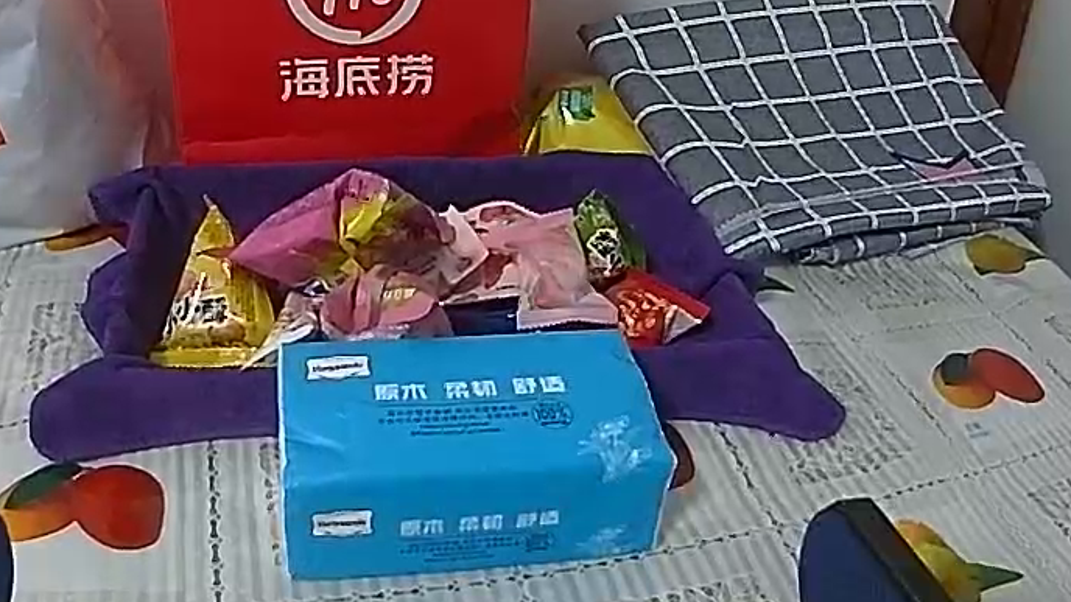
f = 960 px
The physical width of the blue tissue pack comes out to 0.10 metres.
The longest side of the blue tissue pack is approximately 0.15 metres.
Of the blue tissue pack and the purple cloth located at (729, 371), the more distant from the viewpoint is the purple cloth.
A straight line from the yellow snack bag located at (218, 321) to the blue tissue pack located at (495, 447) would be 0.18 metres long.
